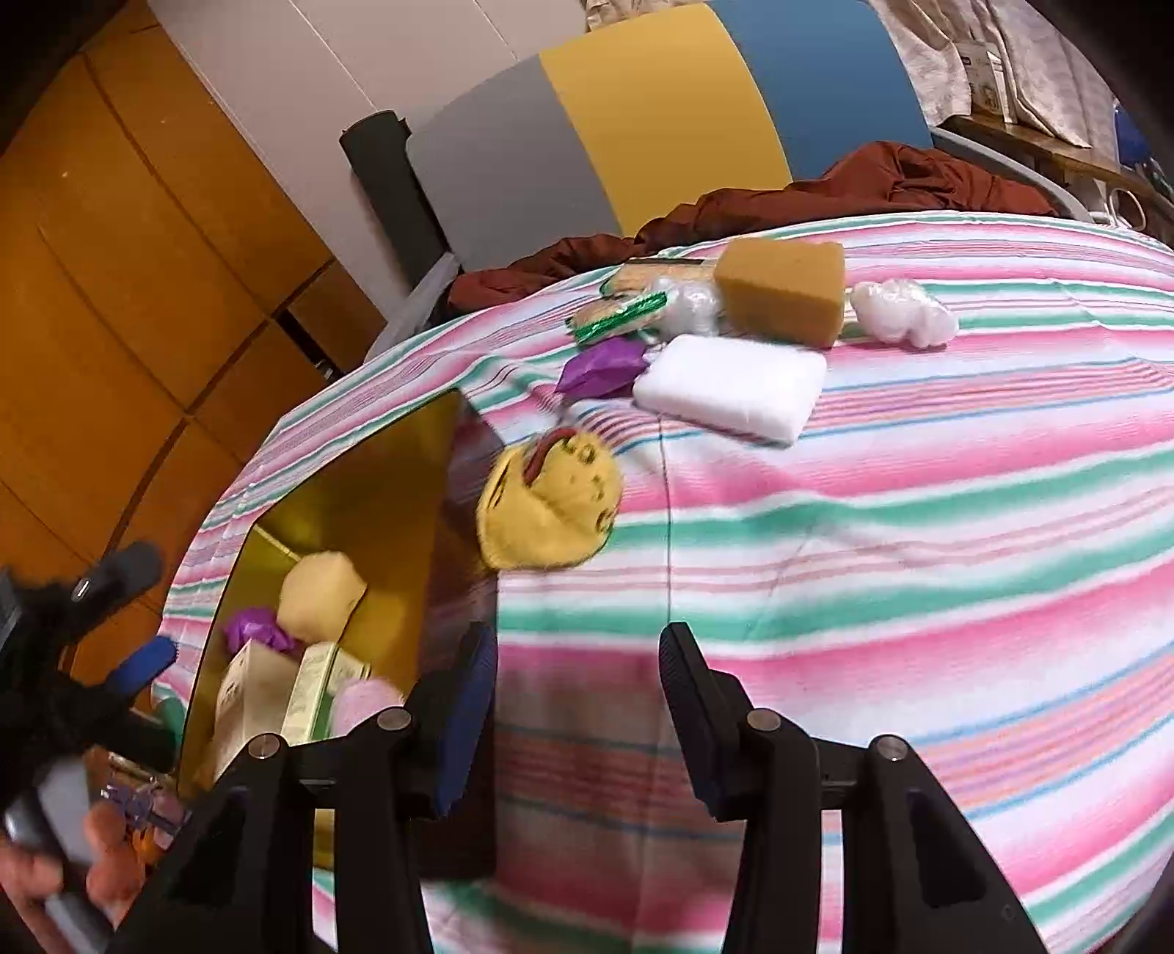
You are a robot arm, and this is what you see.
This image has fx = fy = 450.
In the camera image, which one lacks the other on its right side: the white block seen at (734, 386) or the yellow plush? the white block
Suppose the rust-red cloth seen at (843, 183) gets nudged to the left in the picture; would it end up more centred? yes
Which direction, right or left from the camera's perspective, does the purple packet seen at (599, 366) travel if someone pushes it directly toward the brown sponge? right
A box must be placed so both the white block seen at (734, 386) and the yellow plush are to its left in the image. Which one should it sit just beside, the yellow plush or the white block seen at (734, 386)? the white block
